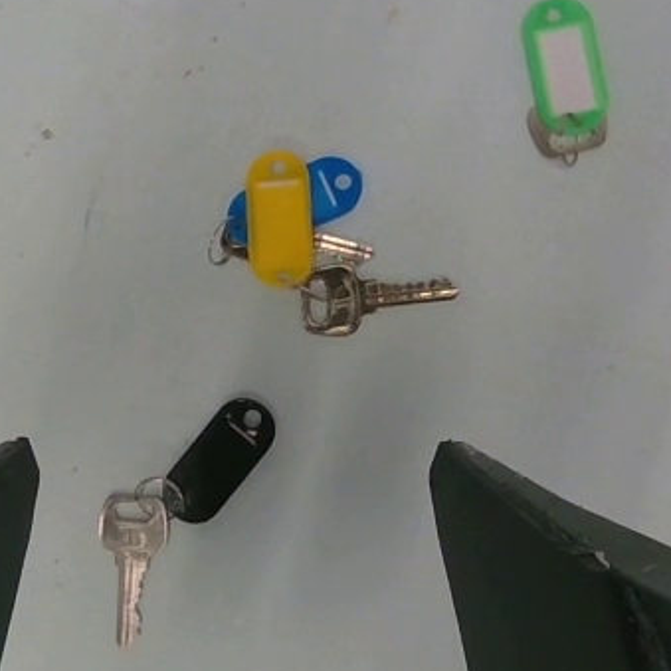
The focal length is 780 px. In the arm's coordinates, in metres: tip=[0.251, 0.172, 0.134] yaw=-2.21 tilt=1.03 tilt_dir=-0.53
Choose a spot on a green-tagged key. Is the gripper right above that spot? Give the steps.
Green-tagged key: pixel (561, 44)
Going straight down, the gripper lands at: (295, 466)
Offset right in the image ≈ 0.093 m
Offset up in the image ≈ 0.141 m
Image right, in the arm's axes = (cos(yaw), sin(yaw)) = (cos(-2.21), sin(-2.21)) = (-0.597, -0.803)
Image up, in the arm's axes = (-sin(yaw), cos(yaw)) = (0.803, -0.597)
Move = offset right · image right + offset up · image up = 0.093 · (-0.597, -0.803) + 0.141 · (0.803, -0.597) = (0.058, -0.159) m
Target = tip + move = (0.251, 0.172) + (0.058, -0.159) = (0.309, 0.013) m
Length of the move = √(0.058² + (-0.159)²) = 0.169 m
Lined up (within 0.02 m)? 0.169 ≥ 0.02, so no
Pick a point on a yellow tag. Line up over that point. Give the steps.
Yellow tag: pixel (280, 198)
Going straight down, the gripper lands at: (295, 466)
Offset right in the image ≈ -0.003 m
Offset up in the image ≈ 0.091 m
Image right, in the arm's axes = (cos(yaw), sin(yaw)) = (cos(-2.21), sin(-2.21)) = (-0.597, -0.803)
Image up, in the arm's axes = (-sin(yaw), cos(yaw)) = (0.803, -0.597)
Move = offset right · image right + offset up · image up = -0.003 · (-0.597, -0.803) + 0.091 · (0.803, -0.597) = (0.075, -0.052) m
Target = tip + move = (0.251, 0.172) + (0.075, -0.052) = (0.326, 0.120) m
Length of the move = √(0.075² + (-0.052)²) = 0.091 m
Already lined up (within 0.02 m)? 0.091 ≥ 0.02, so no
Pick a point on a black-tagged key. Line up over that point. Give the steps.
Black-tagged key: pixel (236, 440)
Going straight down, the gripper lands at: (295, 466)
Offset right in the image ≈ -0.019 m
Offset up in the image ≈ 0.009 m
Image right, in the arm's axes = (cos(yaw), sin(yaw)) = (cos(-2.21), sin(-2.21)) = (-0.597, -0.803)
Image up, in the arm's axes = (-sin(yaw), cos(yaw)) = (0.803, -0.597)
Move = offset right · image right + offset up · image up = -0.019 · (-0.597, -0.803) + 0.009 · (0.803, -0.597) = (0.019, 0.010) m
Target = tip + move = (0.251, 0.172) + (0.019, 0.010) = (0.270, 0.182) m
Length of the move = √(0.019² + 0.010²) = 0.021 m
Already lined up (within 0.02 m)? 0.021 ≥ 0.02, so no
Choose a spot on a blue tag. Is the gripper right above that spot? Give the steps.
Blue tag: pixel (333, 177)
Going straight down, the gripper lands at: (295, 466)
Offset right in the image ≈ 0.015 m
Offset up in the image ≈ 0.100 m
Image right, in the arm's axes = (cos(yaw), sin(yaw)) = (cos(-2.21), sin(-2.21)) = (-0.597, -0.803)
Image up, in the arm's axes = (-sin(yaw), cos(yaw)) = (0.803, -0.597)
Move = offset right · image right + offset up · image up = 0.015 · (-0.597, -0.803) + 0.100 · (0.803, -0.597) = (0.071, -0.072) m
Target = tip + move = (0.251, 0.172) + (0.071, -0.072) = (0.322, 0.100) m
Length of the move = √(0.071² + (-0.072)²) = 0.101 m
Lined up (within 0.02 m)? 0.101 ≥ 0.02, so no
